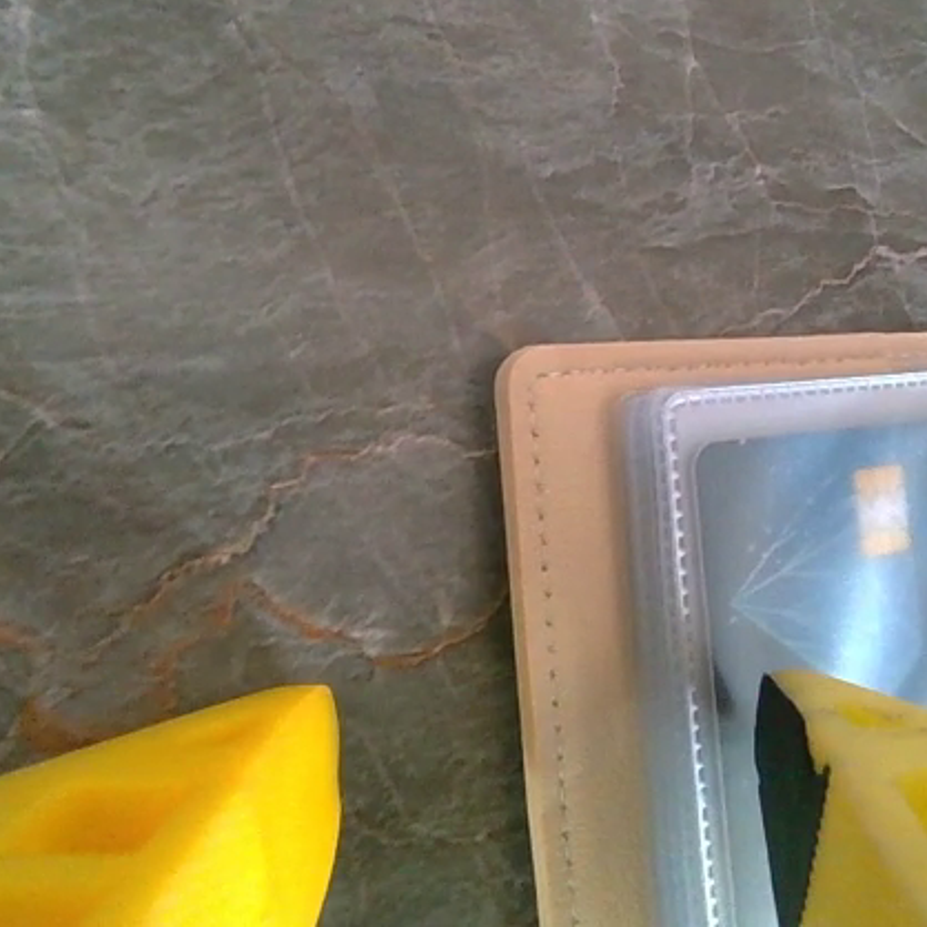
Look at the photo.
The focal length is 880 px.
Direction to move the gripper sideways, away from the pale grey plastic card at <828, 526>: left.
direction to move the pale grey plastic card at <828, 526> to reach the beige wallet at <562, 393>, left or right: left
